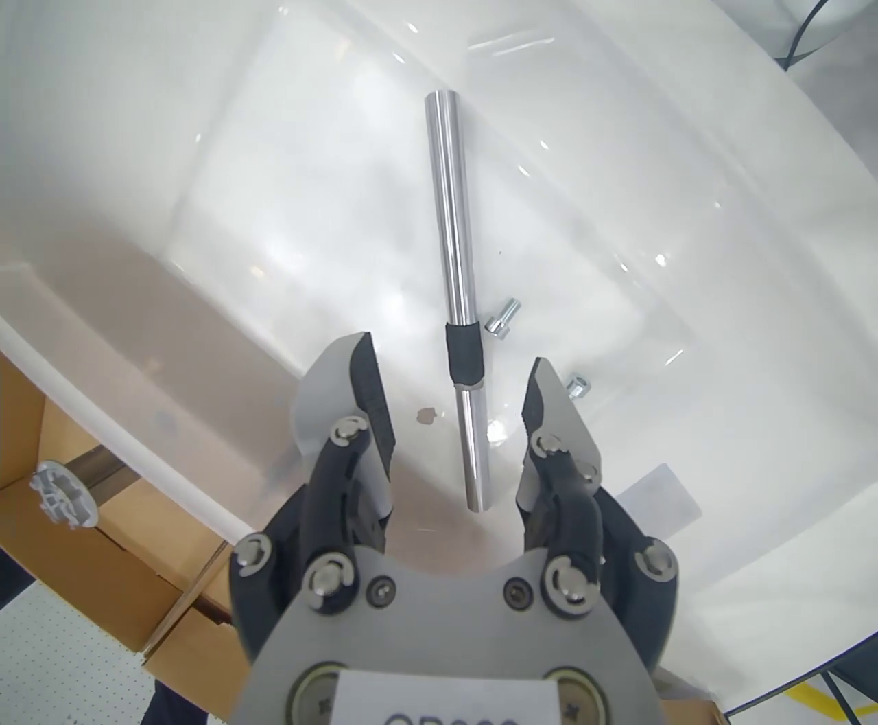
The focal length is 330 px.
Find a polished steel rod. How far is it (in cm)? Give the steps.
Location: (455, 273)
Edges: (440, 89), (480, 511)
Apparent size = sqrt((480 - 440)**2 + (511 - 89)**2) = 424 px
Physical size ~ 23.0 cm
Distance from the camera = focal length * physical size / apparent size = 330 * 23.0 / 424 = 17.9 cm
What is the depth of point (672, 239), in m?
0.151
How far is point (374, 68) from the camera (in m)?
0.143
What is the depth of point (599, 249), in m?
0.158
